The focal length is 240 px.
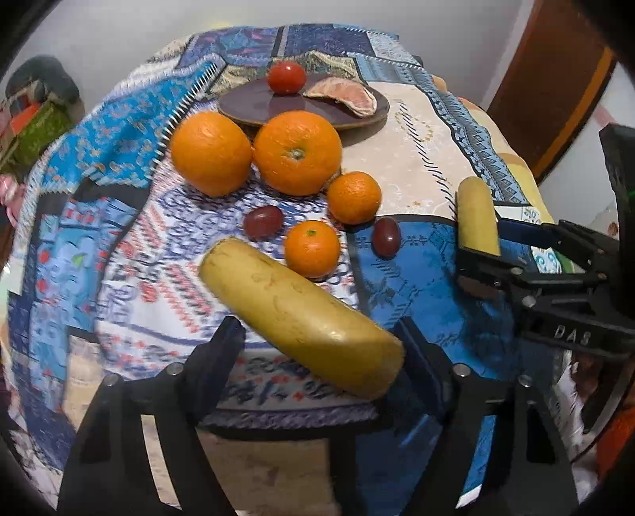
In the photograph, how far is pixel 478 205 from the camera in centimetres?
15.9

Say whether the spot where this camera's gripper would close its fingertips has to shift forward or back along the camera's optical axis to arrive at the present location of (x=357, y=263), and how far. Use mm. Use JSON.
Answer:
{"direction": "forward", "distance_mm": 21}

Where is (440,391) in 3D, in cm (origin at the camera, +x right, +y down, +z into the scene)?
(4.0, 4.4, 6.3)

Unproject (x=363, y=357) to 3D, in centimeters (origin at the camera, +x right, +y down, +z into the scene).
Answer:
(1.8, 4.1, 9.2)

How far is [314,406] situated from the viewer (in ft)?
0.33

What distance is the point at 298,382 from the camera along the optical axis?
107 mm

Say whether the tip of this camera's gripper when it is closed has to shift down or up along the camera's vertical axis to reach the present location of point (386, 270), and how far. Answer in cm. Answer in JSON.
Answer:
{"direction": "up", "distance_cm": 2.6}

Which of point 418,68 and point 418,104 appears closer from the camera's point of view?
point 418,104

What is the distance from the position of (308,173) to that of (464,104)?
15.07 inches

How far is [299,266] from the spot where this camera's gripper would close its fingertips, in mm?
31

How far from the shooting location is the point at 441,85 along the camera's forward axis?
1.285ft

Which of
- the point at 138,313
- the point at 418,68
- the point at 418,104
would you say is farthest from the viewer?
the point at 418,68

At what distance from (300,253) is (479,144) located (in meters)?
0.31

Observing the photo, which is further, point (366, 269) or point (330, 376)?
point (366, 269)

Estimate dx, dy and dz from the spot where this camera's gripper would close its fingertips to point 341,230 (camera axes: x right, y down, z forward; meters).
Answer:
(0.015, -0.052, 0.034)

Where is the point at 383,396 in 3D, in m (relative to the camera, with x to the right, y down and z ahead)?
(0.033, 0.071, 0.105)

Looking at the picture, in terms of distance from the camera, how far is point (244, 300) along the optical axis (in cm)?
10.6

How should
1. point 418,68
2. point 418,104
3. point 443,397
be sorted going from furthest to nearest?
point 418,68, point 418,104, point 443,397

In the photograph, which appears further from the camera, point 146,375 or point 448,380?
point 146,375

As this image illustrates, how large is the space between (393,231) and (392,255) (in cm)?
1.5

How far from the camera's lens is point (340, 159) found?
0.16m

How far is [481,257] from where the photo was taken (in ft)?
0.40

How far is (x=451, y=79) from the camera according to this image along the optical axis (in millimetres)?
1288

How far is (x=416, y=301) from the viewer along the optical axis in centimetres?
13.8

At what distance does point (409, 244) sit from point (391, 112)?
0.19 metres

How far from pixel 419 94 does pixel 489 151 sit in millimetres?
142
